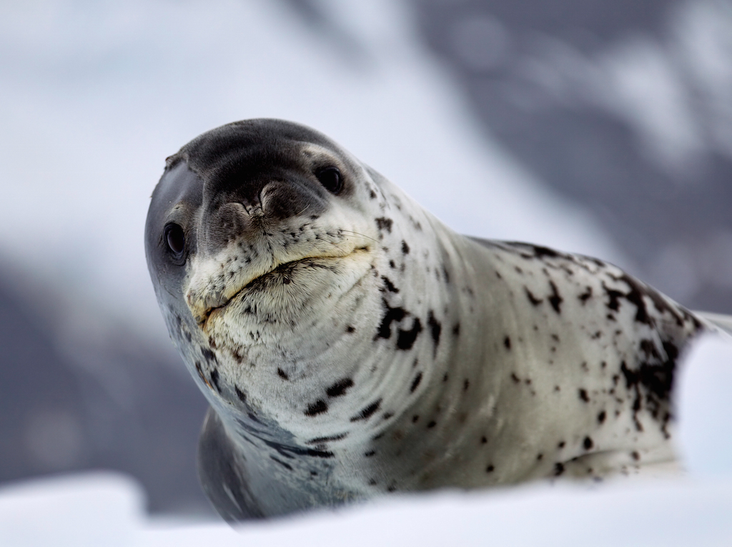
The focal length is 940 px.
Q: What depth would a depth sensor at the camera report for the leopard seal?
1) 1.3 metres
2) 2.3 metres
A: 1) 1.3 metres
